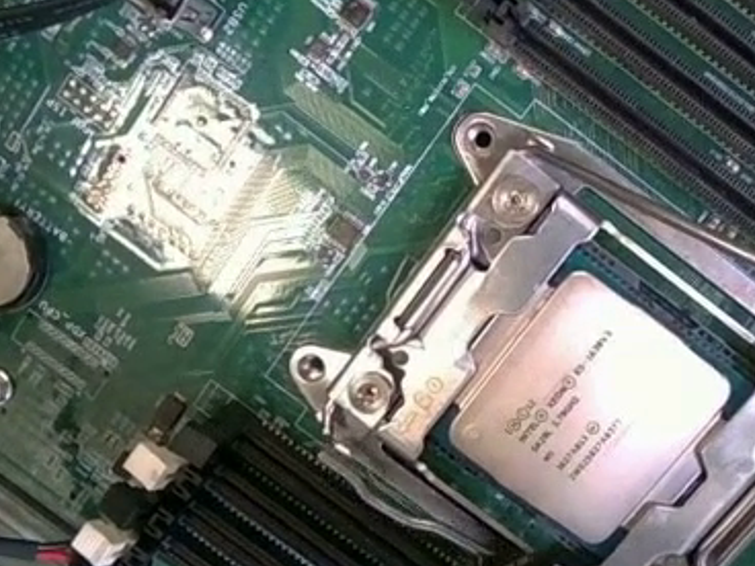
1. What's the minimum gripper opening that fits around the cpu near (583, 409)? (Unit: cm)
3.8 centimetres
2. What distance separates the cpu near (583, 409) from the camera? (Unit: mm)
150 millimetres
